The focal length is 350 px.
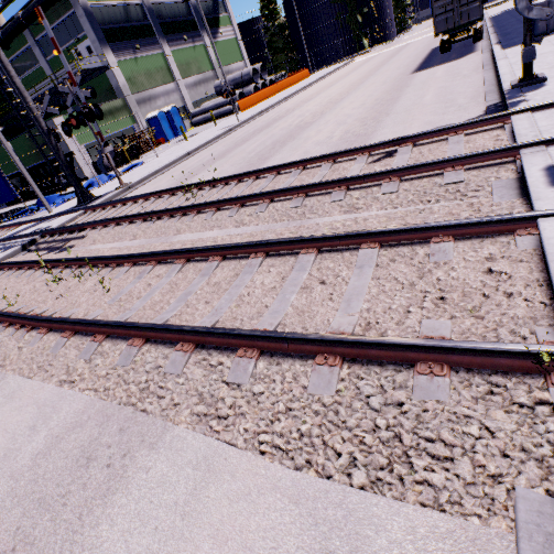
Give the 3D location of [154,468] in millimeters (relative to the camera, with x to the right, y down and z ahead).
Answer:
(-1118, 1732, 3256)

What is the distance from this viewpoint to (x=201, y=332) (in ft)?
13.9

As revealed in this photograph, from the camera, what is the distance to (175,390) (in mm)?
3951

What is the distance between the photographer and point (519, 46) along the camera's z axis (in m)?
13.5

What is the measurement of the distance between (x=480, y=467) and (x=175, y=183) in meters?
14.6

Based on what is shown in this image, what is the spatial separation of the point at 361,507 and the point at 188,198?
1018 cm

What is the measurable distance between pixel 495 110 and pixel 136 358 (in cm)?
956

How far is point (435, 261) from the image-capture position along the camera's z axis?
4245 mm

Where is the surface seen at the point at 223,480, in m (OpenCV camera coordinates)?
(-0.45, 1.66, 2.95)

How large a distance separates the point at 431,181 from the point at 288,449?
5.20 meters

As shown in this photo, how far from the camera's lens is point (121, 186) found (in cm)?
1680

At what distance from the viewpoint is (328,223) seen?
638cm

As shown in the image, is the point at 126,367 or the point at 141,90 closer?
the point at 126,367

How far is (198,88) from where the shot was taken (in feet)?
134

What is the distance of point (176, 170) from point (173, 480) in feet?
55.6

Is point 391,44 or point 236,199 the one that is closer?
point 236,199

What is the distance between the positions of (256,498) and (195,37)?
49.3 metres

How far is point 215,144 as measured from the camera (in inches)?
835

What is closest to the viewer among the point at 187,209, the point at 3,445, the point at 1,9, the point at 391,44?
the point at 3,445

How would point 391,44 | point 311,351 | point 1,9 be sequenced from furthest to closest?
point 391,44 → point 1,9 → point 311,351

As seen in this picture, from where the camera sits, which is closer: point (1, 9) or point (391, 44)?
point (1, 9)

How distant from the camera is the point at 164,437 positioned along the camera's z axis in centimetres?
351

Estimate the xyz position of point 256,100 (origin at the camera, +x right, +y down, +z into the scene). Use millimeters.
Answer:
(-2164, -17866, 34671)
